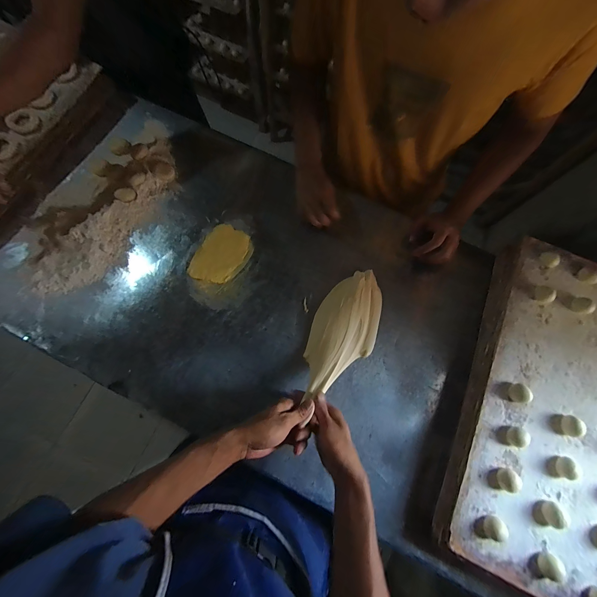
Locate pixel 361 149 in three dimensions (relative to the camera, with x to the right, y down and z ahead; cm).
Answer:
(14.0, -33.3, 58.7)

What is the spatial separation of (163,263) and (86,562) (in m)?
0.473

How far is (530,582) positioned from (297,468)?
0.385m

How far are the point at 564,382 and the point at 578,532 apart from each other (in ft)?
0.760

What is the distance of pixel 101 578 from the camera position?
226mm

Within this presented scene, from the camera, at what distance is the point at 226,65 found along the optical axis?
1.534m

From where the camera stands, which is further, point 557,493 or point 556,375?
point 556,375

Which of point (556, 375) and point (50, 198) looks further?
point (50, 198)

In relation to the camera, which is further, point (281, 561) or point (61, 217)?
point (61, 217)

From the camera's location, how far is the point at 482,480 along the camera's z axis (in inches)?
17.19

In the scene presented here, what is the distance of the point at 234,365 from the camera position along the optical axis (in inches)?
20.90

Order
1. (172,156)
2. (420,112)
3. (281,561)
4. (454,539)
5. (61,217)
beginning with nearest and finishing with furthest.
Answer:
(281,561), (454,539), (420,112), (61,217), (172,156)

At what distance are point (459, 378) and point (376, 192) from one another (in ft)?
1.510

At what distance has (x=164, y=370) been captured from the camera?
515 mm

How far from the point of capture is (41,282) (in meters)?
0.560

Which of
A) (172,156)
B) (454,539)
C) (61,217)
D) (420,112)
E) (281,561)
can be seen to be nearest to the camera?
(281,561)

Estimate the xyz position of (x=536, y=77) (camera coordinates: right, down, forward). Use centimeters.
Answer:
(37.0, -34.2, 40.8)

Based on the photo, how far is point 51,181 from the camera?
622 millimetres

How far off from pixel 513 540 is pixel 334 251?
0.586m

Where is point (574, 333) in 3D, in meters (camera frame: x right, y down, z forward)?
(0.532, 0.067, 0.508)

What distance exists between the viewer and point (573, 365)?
49.3 cm

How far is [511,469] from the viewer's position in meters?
0.437

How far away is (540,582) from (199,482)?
0.543 meters
